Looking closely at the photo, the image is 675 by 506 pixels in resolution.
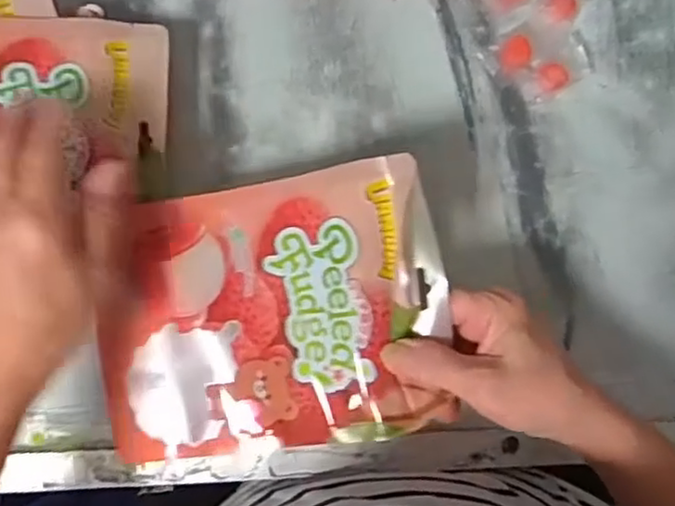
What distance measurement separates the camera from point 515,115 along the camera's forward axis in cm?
45.9

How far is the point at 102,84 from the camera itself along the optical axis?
0.421 metres

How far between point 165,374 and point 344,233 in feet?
0.461

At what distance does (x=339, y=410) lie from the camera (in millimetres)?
375

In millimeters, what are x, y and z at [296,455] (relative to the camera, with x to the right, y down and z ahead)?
(-27, 132, 434)

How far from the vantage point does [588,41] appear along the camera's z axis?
465 mm

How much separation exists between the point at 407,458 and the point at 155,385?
0.168m

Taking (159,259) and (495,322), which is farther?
(159,259)

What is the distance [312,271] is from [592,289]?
0.196 meters

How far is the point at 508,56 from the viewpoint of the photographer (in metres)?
0.456

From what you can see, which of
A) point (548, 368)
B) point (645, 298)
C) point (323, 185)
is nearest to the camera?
point (548, 368)

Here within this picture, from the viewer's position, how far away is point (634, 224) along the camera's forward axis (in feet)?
1.488

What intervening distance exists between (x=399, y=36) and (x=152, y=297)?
0.247 metres

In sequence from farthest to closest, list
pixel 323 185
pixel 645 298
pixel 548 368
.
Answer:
1. pixel 645 298
2. pixel 323 185
3. pixel 548 368

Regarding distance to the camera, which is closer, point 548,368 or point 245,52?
point 548,368

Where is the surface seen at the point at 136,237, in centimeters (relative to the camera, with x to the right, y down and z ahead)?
(-12.2, -0.9, 40.6)

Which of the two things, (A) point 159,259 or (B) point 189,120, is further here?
(B) point 189,120

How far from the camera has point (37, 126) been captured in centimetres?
35.9

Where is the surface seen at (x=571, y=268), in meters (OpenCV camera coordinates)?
(0.159, 0.010, 0.449)

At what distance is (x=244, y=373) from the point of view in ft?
1.298

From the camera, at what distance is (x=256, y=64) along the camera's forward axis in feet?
1.540

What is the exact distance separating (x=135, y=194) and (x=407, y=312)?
188mm

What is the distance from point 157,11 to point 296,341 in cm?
25.4
